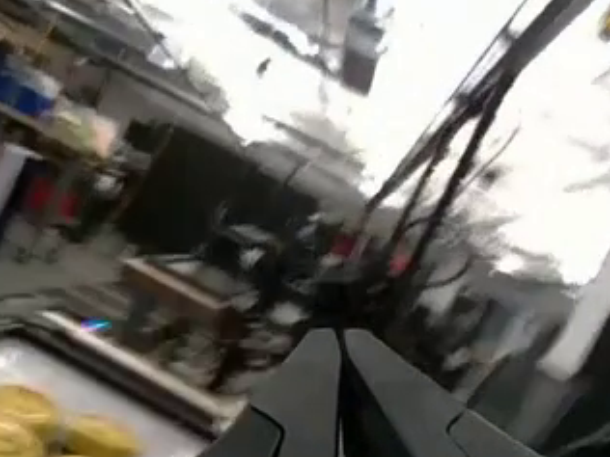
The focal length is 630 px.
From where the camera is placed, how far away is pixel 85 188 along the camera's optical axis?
16.980 feet

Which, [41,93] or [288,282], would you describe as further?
[41,93]

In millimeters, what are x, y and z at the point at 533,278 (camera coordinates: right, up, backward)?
(1527, -339, -4221)

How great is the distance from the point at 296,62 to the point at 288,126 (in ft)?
1.595

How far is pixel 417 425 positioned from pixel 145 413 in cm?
72.8

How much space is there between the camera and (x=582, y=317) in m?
4.042

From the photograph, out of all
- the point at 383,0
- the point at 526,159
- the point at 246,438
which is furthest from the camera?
the point at 526,159

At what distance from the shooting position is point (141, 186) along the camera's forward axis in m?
5.152

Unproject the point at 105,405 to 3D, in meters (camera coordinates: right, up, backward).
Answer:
(-0.231, -0.205, -0.706)

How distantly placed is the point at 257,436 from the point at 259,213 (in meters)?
4.148

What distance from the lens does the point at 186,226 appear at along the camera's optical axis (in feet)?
16.836

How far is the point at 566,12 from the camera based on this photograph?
2.189 metres

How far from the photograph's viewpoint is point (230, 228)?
11.644 feet

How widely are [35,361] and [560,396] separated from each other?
2079 millimetres

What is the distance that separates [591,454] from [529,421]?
1.734 metres

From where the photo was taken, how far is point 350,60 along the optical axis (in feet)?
14.395

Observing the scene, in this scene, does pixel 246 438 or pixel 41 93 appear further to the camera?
pixel 41 93

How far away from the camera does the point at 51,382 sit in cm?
69.1

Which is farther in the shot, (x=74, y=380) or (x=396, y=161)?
(x=396, y=161)

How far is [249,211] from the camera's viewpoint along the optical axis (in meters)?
4.126

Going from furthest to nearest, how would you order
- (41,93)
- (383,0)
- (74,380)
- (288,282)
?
(41,93) → (383,0) → (288,282) → (74,380)

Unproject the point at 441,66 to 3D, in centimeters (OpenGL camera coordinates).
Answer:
(89.0, 106.3, -418.4)

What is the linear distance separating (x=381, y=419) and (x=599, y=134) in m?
4.506
